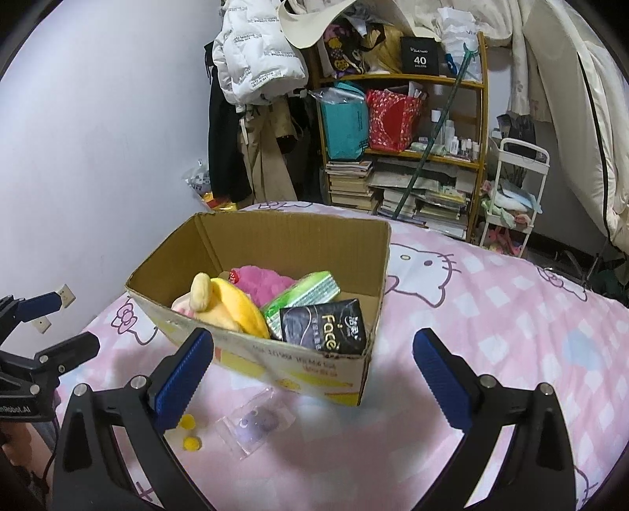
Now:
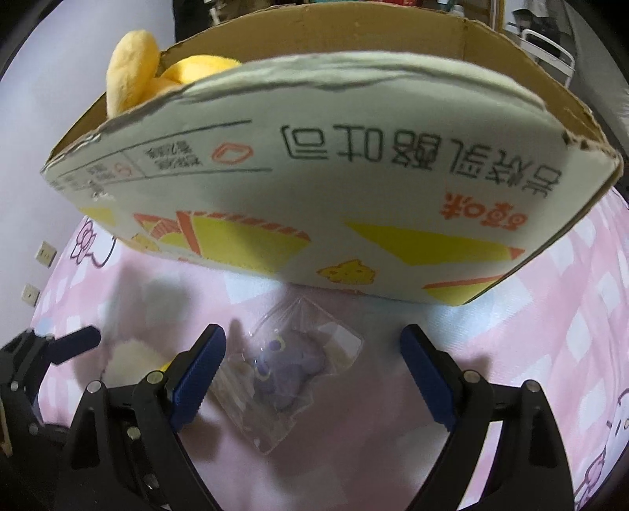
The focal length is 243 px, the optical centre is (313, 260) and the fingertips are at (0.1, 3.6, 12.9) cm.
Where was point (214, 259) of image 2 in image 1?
[226, 365]
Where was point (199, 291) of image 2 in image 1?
[215, 379]
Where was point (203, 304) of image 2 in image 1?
[216, 387]
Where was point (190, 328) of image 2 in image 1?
[207, 398]
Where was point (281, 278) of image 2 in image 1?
[260, 380]
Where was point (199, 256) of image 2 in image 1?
[219, 361]
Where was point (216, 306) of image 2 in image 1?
[223, 389]
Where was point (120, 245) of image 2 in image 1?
[162, 337]
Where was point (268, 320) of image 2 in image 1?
[252, 401]
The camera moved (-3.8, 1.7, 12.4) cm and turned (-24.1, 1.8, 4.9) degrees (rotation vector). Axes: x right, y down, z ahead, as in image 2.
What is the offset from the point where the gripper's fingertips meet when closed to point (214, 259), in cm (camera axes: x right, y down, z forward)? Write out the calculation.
Same point in image 1: (226, 365)
Lens distortion: too large to triangulate
Depth ≈ 12.0 cm
Right of the camera ≈ -5.2 cm
Down from the camera ≈ -0.1 cm
Offset = (right, down, depth) - fingertips = (-5.2, -0.1, 12.0) - (0.1, 3.6, 12.9) = (-5.3, -3.7, -0.9) cm
Between the fingers? no
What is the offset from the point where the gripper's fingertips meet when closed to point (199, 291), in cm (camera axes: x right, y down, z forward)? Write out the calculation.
Same point in image 1: (215, 379)
Lens distortion: too large to triangulate
Depth ≈ 14.1 cm
Right of the camera ≈ -7.2 cm
Down from the camera ≈ 1.9 cm
Offset = (right, down, depth) - fingertips = (-7.2, 1.9, 14.1) - (0.1, 3.6, 12.9) = (-7.3, -1.7, 1.2) cm
Between the fingers? no
